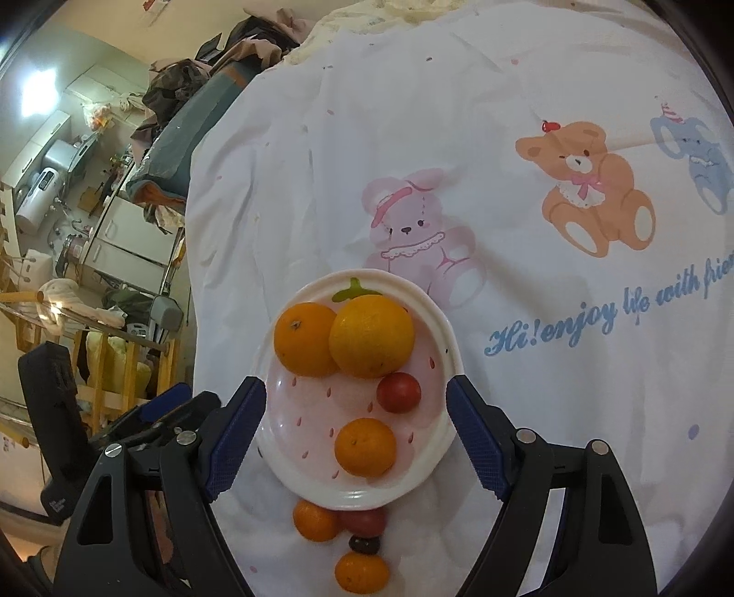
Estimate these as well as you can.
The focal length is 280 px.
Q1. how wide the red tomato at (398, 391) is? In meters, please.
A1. Approximately 0.032 m

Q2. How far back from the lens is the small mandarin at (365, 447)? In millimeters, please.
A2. Approximately 177 mm

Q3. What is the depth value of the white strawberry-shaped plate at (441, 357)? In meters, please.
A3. Approximately 0.187 m

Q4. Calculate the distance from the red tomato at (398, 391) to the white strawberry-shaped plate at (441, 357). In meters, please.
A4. Approximately 0.037 m

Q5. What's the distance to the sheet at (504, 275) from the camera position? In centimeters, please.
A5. Approximately 17.9 cm

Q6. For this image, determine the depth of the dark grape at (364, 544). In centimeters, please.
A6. Approximately 16.1 cm

